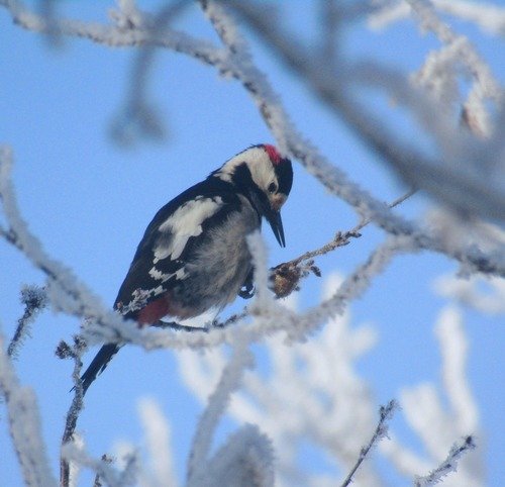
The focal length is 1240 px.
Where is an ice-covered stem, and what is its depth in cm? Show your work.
Pixel: (299, 271)
Edges: (272, 288), (415, 190)
Apparent size = sqrt((415 - 272)^2 + (288 - 190)^2) = 173 px
Real size: about 10.7 cm
Distance from the camera = focal length * real size / apparent size = 1240 * 10.7 / 173 = 76.7 cm
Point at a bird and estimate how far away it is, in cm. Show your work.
Pixel: (202, 245)
Edges: (81, 386), (281, 156)
Apparent size = sqrt((281 - 81)^2 + (386 - 156)^2) = 305 px
Real size: about 22.9 cm
Distance from the camera = focal length * real size / apparent size = 1240 * 22.9 / 305 = 93.1 cm
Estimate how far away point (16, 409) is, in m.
0.544
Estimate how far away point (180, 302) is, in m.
0.917
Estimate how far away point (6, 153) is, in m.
0.537
